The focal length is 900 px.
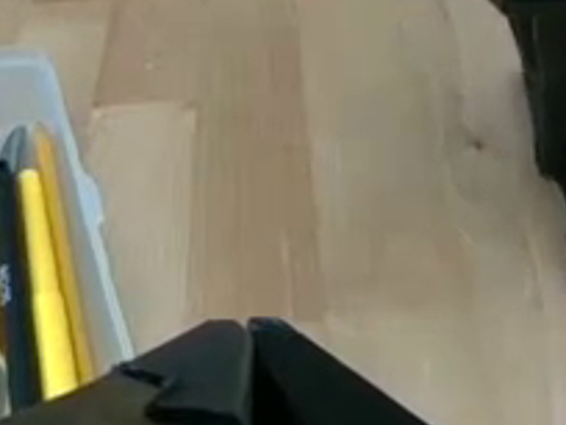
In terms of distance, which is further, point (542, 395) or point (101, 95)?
point (101, 95)

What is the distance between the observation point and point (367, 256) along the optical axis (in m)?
0.32

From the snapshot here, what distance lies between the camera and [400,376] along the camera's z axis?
11.22 inches

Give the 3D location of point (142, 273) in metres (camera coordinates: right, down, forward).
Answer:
(-0.051, 0.022, 0.321)

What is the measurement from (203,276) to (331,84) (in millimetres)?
124

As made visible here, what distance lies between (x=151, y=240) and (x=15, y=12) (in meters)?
0.20

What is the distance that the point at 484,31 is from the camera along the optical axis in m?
0.42

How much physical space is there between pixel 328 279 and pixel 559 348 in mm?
74

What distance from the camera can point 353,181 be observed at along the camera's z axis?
35.2 centimetres

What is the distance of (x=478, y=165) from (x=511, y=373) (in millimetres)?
98

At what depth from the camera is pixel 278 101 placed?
39.3 centimetres

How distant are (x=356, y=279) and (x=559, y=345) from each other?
0.07 meters

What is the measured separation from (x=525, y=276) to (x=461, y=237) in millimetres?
26

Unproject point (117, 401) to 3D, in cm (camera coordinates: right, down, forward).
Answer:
(-1.5, 1.7, 7.8)

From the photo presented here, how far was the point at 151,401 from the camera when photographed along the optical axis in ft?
0.26

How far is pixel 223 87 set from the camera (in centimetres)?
40.4

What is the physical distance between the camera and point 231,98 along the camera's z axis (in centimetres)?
39.7

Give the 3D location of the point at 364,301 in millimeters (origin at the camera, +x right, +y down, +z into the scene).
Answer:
(26, 29, 308)

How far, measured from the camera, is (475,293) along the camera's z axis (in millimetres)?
309
